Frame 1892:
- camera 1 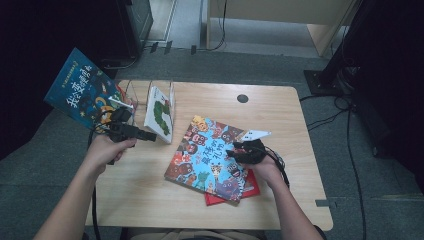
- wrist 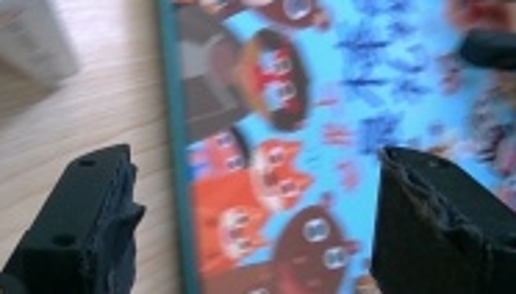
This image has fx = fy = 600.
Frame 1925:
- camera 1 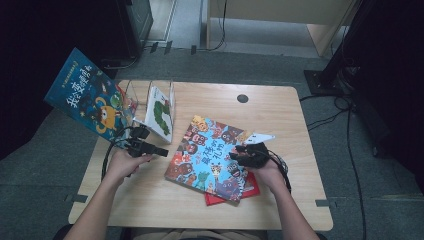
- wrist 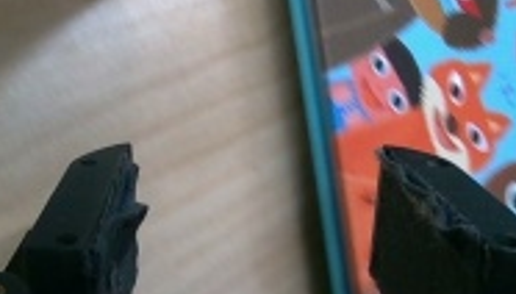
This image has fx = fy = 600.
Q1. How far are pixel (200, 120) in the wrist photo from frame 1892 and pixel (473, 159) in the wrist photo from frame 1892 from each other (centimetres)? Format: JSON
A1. {"answer_cm": 18.3}

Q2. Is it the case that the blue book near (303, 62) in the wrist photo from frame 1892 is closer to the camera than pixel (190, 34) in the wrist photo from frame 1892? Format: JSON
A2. {"answer": false}

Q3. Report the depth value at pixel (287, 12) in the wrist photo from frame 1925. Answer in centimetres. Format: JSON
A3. {"answer_cm": 16.1}

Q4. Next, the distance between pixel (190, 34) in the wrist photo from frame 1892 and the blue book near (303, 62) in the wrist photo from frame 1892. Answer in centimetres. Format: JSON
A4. {"answer_cm": 6.0}

